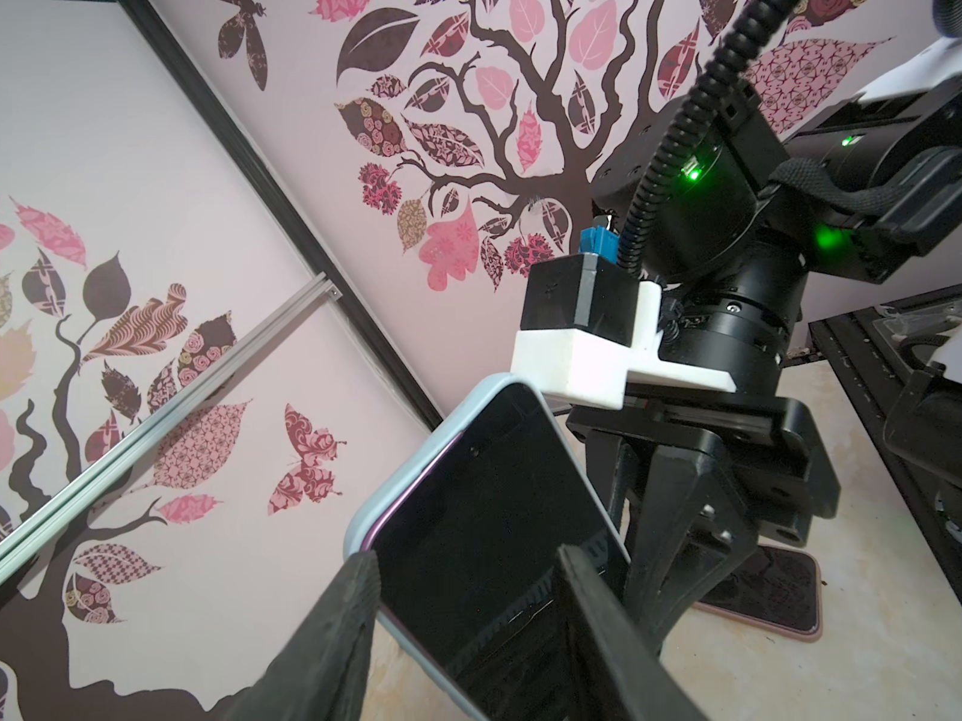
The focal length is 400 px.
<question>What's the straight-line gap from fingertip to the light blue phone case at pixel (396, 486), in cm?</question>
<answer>2.6</answer>
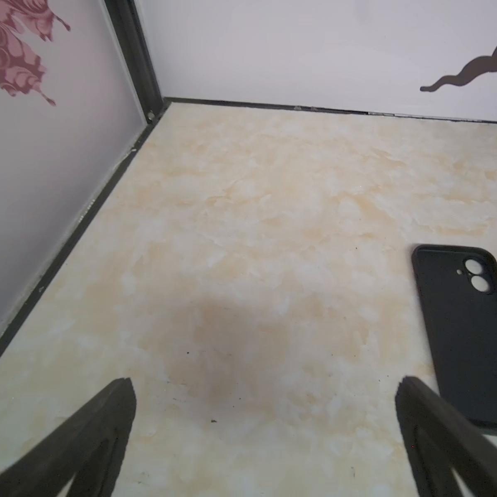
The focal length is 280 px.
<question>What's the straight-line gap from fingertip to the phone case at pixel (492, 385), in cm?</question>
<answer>21.4</answer>
